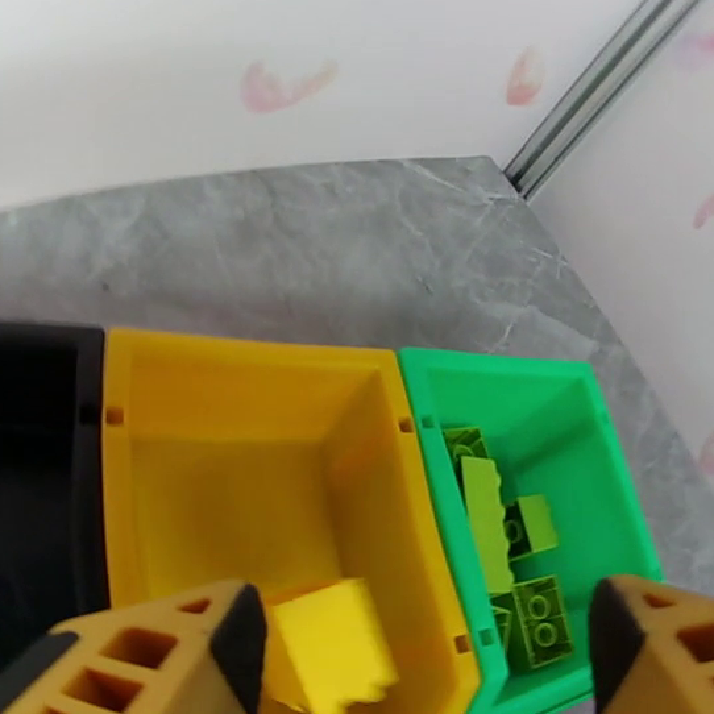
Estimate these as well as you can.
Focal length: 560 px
Question: Relative distance to fingertips: is the blurred yellow brick located at column 322, row 652 or the green bin located at column 498, row 377 closer?
Answer: blurred yellow brick

Question: how far till the fingertips are even with the yellow bin located at column 248, row 356
Report lengths in inches. Number only.
Answer: 4.6

Question: Quick one: lateral offset from the jaws to the yellow bin located at column 248, row 356? Report lengths in inches.
Answer: left 2.7

